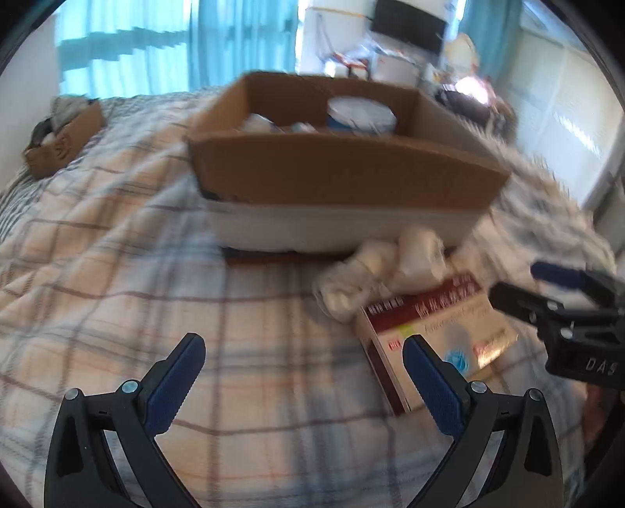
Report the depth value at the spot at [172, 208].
~7.9 in
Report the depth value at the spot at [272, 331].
~6.2 in
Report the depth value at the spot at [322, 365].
~5.8 in
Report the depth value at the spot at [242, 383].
~5.2 in
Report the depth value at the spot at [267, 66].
~62.4 in
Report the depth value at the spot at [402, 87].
~8.4 in
